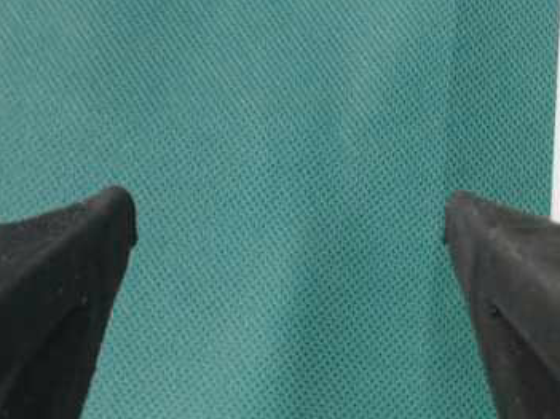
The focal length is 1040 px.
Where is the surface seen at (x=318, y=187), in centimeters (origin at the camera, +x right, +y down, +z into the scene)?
(0.8, -0.5, 22.3)

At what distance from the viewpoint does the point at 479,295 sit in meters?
0.147

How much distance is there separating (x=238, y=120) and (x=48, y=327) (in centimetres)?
11.0

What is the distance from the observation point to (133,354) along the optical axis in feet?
0.701

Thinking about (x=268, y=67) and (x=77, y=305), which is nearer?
(x=77, y=305)

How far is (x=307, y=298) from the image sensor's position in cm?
21.8

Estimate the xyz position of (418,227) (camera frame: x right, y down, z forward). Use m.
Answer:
(0.030, 0.004, 0.223)

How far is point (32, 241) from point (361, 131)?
0.378 feet

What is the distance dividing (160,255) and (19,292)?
0.353 feet

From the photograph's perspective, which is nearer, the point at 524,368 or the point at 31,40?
the point at 524,368

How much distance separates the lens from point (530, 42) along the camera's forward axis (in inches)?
9.17

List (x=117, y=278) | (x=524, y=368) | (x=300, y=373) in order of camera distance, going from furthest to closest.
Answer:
(x=300, y=373)
(x=117, y=278)
(x=524, y=368)

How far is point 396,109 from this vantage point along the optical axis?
8.97 inches

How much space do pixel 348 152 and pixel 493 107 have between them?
3.5 centimetres

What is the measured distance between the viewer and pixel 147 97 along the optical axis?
0.224 meters

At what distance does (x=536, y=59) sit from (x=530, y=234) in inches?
4.58

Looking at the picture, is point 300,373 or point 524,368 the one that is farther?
point 300,373

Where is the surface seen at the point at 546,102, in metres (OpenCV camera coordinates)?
(0.060, -0.024, 0.230)

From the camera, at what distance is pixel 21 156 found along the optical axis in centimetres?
22.0

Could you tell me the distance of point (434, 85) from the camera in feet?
0.753

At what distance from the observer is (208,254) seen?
8.61 inches

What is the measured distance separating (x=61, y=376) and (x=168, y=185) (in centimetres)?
9.3

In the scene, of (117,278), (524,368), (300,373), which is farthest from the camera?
(300,373)
